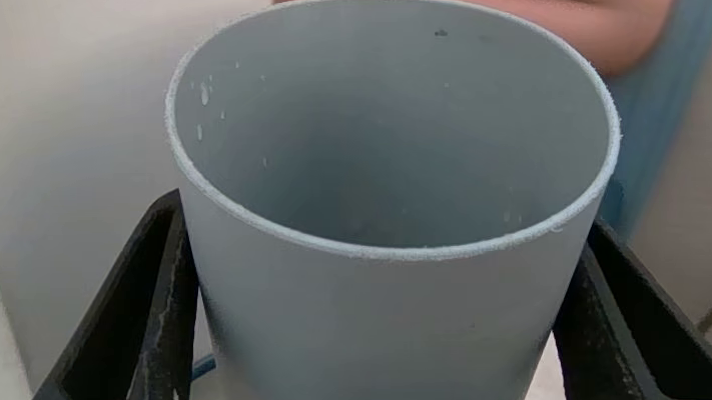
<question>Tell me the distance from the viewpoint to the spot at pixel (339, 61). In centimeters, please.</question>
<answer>13.3 centimeters.</answer>
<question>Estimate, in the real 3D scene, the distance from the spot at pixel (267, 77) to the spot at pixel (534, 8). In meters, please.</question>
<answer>0.852 meters.</answer>
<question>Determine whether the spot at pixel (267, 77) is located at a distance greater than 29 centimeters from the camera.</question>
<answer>No.</answer>
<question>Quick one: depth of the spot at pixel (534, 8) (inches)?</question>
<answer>35.6 inches.</answer>
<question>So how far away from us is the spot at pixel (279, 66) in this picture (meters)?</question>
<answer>0.127 meters.</answer>
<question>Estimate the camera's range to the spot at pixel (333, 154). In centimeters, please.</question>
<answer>14.5 centimeters.</answer>
